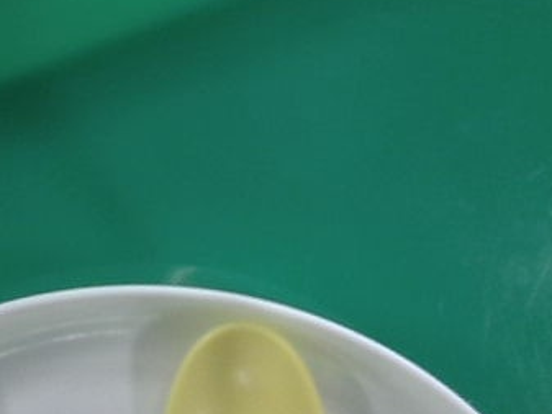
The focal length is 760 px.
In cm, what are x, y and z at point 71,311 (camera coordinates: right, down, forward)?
(-3.8, 2.0, 13.8)

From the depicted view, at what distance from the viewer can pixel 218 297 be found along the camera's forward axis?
0.442 ft

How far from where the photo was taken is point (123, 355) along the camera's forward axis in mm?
150

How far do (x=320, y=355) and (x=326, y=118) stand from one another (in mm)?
50

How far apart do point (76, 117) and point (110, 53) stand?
0.01m

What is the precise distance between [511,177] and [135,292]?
85 mm

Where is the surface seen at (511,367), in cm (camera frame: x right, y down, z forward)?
(5.0, 3.5, 16.8)

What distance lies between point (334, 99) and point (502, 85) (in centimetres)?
3.6

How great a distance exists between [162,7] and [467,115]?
0.07 meters

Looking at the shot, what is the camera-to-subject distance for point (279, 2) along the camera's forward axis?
0.16 m

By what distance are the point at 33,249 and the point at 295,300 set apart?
2.21 inches

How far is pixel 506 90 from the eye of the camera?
167mm

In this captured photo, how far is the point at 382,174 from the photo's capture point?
0.16 m

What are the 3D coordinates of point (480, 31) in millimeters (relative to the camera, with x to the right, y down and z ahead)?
(42, -37, 166)

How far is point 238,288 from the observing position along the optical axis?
0.16 m

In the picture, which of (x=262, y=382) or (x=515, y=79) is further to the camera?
(x=515, y=79)

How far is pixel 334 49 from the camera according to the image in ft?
0.53

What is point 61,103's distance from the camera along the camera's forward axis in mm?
153

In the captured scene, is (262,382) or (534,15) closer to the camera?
(262,382)

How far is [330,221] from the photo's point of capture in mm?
162
